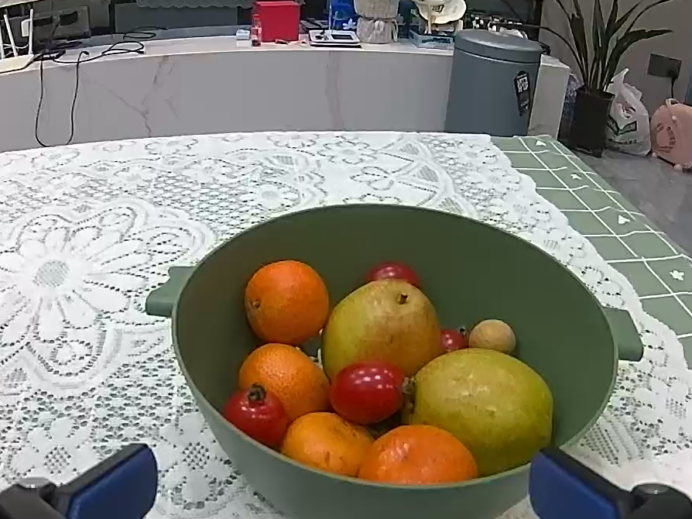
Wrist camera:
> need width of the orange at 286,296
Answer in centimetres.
4.3 centimetres, roughly.
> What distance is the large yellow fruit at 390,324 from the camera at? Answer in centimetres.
The large yellow fruit at 390,324 sits about 27.3 centimetres away.
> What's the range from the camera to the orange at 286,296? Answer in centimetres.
Depth: 28.2 centimetres.
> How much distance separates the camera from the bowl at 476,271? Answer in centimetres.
I'd say 32.3 centimetres.
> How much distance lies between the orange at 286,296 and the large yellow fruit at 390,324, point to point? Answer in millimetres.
roughly 52 millimetres
